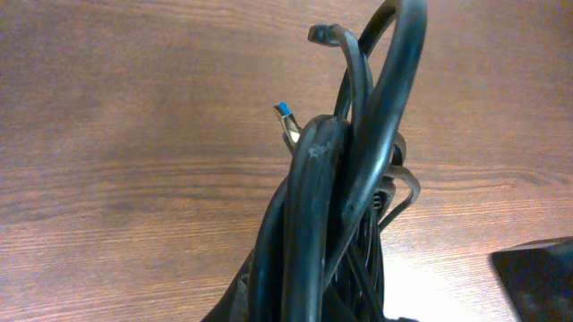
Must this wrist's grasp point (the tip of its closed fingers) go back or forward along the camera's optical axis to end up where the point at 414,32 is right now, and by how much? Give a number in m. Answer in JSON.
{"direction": "back", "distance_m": 0.024}

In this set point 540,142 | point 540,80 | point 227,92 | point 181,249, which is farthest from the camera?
point 540,80

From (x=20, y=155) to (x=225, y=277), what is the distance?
172 mm

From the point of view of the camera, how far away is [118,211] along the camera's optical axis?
21.6 centimetres

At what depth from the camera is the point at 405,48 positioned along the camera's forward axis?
7.1 cm

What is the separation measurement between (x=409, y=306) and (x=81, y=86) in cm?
34.3

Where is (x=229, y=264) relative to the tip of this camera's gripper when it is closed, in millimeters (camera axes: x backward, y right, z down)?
(-137, -45, 49)

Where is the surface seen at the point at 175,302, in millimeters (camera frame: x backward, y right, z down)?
(-216, -83, 106)

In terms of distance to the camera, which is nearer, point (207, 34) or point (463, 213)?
point (207, 34)

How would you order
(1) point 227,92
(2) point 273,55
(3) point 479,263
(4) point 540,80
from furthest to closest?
(4) point 540,80 → (3) point 479,263 → (2) point 273,55 → (1) point 227,92

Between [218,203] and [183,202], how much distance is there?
0.089 ft

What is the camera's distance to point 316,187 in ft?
0.23

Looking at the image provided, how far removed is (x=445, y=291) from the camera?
288 millimetres

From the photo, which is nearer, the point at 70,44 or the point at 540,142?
the point at 70,44

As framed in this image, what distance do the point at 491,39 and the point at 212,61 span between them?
371 millimetres

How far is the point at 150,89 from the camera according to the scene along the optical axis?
24.1 cm

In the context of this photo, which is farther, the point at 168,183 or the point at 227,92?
the point at 227,92

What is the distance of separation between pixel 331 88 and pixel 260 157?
10.5cm

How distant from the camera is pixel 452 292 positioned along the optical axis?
29.0 cm

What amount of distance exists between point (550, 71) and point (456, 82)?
187 millimetres

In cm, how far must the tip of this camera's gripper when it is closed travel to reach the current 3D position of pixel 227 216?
15.2

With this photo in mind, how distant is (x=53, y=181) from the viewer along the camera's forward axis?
207 mm

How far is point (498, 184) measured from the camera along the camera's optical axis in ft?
1.11

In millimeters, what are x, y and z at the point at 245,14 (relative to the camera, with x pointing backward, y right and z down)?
(-281, -40, -143)

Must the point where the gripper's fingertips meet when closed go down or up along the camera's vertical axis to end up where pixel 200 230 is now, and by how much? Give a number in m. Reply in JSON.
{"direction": "down", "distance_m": 0.021}

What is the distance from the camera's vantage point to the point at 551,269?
111 millimetres

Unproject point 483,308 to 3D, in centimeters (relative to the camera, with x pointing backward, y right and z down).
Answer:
(-29.8, 20.4, 15.2)
